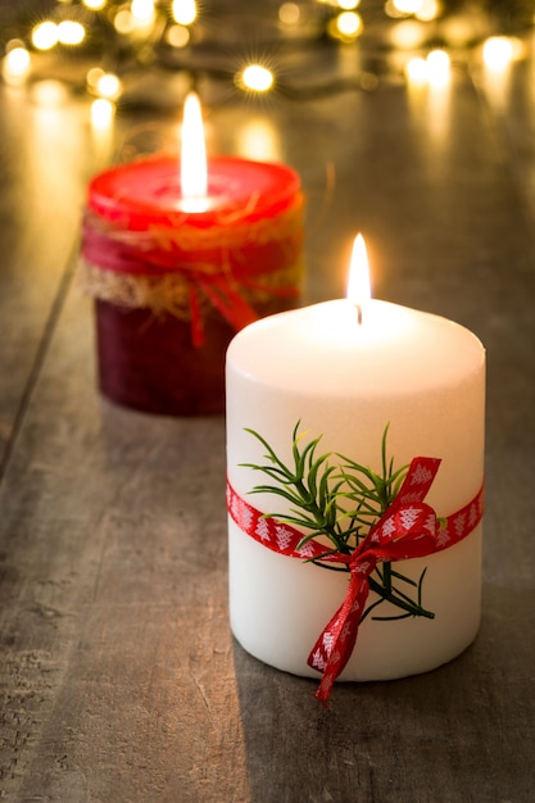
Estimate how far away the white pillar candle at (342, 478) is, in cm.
77.3
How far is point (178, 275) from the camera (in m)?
1.12
